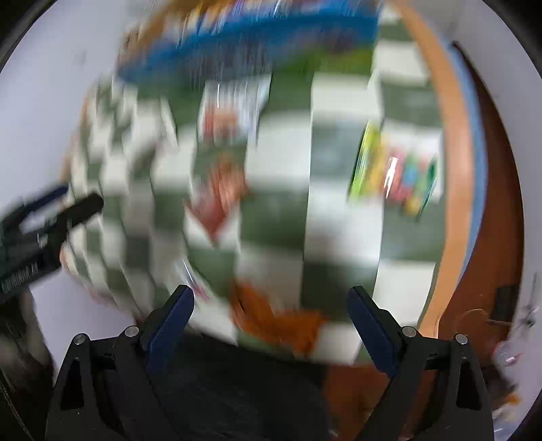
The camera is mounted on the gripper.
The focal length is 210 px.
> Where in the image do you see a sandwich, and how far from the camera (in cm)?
sandwich not found
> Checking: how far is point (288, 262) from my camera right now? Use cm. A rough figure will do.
23 centimetres
